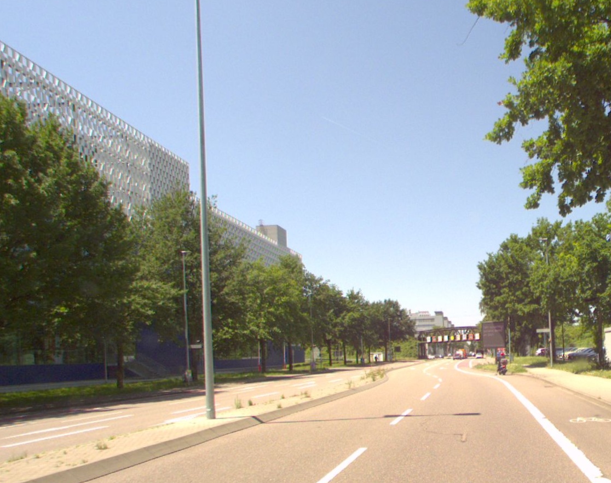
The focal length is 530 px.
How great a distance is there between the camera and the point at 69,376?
195 ft

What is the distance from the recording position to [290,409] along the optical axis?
14478 mm

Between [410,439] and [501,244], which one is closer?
[410,439]

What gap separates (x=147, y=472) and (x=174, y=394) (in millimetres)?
31343

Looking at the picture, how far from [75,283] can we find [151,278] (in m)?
17.4

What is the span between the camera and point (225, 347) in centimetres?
6536

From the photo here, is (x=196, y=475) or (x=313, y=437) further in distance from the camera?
(x=313, y=437)

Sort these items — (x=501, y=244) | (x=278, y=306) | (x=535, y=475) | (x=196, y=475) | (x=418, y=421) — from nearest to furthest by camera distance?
(x=535, y=475)
(x=196, y=475)
(x=418, y=421)
(x=501, y=244)
(x=278, y=306)

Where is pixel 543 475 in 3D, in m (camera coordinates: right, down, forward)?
(2.80, 2.74, 5.61)

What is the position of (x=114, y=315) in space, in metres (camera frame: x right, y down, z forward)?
(-11.25, 4.88, 38.41)

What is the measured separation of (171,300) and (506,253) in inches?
1147

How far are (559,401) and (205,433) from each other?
32.1ft

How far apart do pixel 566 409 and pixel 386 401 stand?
6.49 meters

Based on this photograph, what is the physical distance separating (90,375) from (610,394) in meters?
57.5

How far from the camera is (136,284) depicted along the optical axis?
43.4m

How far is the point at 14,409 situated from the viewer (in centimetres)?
3155

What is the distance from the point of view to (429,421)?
1115 centimetres

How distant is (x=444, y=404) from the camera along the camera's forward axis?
14715 millimetres

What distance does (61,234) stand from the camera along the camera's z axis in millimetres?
33706

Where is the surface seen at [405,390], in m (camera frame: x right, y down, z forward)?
(4.06, 6.03, 21.60)

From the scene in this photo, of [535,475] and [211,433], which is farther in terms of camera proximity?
[211,433]

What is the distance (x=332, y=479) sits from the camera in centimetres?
632

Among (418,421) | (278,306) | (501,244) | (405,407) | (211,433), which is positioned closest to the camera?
(211,433)
